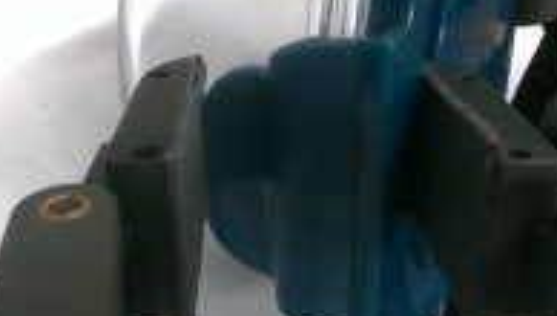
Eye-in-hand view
What is the distance between the camera and pixel column 423, row 130? I need it in m. Leave out the unit. -> 0.103
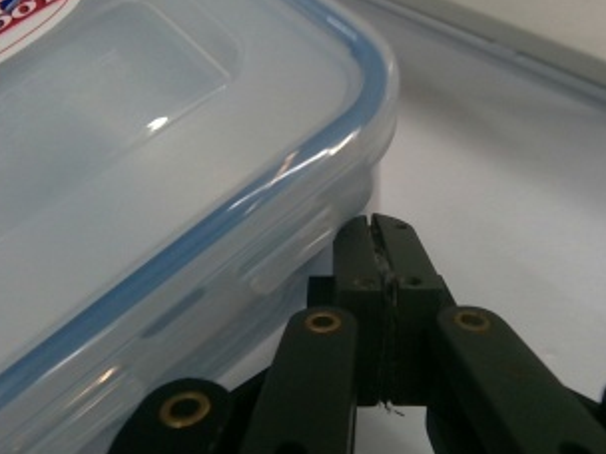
What is the distance between the camera and pixel column 70, row 12? I need it in m. Leave out the unit. -> 0.213
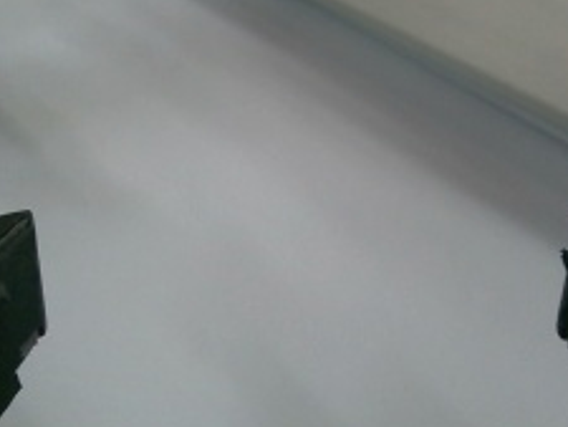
What is the distance between the camera and pixel column 319, row 11? I need it in m. Leave out the unit. -> 0.321
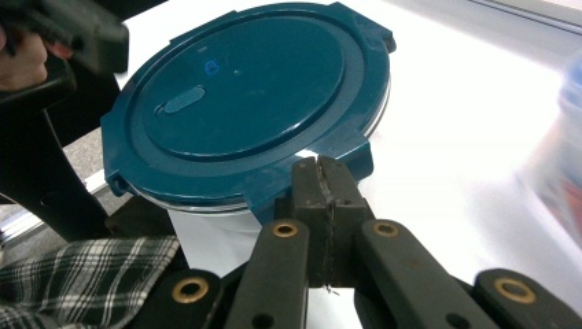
What is the distance between the camera and pixel column 111, row 143? I need it in m. Leave out the unit. -> 0.137
